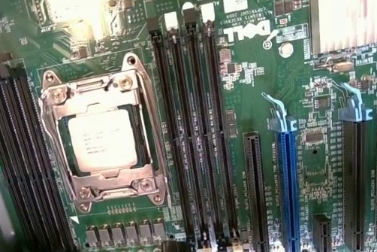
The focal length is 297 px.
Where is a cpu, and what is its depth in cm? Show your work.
Position in the image: (101, 140)
Opposite edges: (73, 147), (133, 137)
Span in pixels = √((133 - 73)² + (147 - 137)²) = 61 px
Physical span ≈ 4.2 cm
Distance = focal length × physical span / span in pixels = 297 × 4.2 / 61 = 20.4 cm
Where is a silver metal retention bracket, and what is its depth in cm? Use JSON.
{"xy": [55, 107], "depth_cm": 19.4}
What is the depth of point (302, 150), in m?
0.189
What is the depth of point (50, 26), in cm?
18.6
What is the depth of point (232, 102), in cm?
18.6
